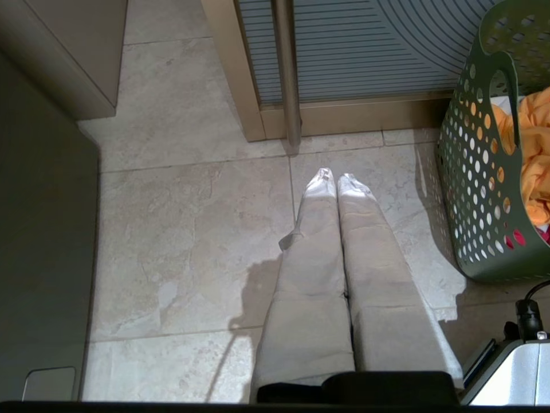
Input: Are the camera and the surface at 305,22 less than 1000 millimetres apart?
Output: yes
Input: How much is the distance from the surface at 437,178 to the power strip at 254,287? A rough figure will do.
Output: not in the image
Input: What distance separates the vertical bar handle from the camera? A rough figure will do.
Output: 528 millimetres
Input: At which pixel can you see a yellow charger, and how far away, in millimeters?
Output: not in the image
